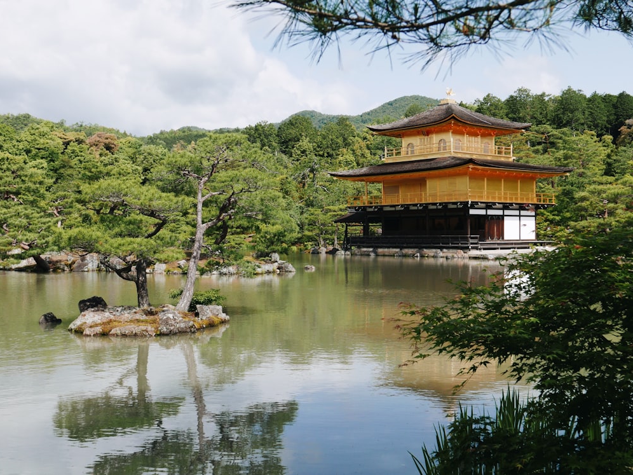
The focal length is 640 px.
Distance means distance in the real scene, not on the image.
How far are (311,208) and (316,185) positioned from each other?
196 inches

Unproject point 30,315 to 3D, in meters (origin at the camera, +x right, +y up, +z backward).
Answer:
(-6.80, -1.86, -15.09)

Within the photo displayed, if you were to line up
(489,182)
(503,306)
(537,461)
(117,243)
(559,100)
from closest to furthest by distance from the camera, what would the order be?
(537,461) → (503,306) → (117,243) → (489,182) → (559,100)

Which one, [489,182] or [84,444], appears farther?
[489,182]

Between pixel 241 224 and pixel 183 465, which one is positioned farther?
pixel 241 224

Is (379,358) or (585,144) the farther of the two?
(585,144)

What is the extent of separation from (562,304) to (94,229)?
1025cm

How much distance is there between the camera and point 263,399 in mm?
8093

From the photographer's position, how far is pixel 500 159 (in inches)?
1538

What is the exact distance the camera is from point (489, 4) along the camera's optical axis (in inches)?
170

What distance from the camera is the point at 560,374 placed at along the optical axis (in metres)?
5.22

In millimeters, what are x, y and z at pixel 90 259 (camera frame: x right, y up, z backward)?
(-10084, -993, -28381)

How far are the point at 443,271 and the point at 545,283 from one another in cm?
2026

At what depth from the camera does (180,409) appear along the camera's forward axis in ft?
25.1

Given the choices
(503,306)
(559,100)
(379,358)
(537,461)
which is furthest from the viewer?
(559,100)

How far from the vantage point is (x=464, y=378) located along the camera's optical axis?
8.85 m

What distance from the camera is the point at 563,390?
16.2 ft

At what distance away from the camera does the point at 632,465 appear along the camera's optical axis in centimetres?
421

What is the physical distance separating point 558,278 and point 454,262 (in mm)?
25657

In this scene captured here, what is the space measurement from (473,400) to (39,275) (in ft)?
73.8

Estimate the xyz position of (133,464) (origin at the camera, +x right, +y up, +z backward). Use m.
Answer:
(-1.72, -2.13, -5.97)

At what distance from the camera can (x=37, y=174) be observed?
27.6m

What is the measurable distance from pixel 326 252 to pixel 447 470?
119 feet
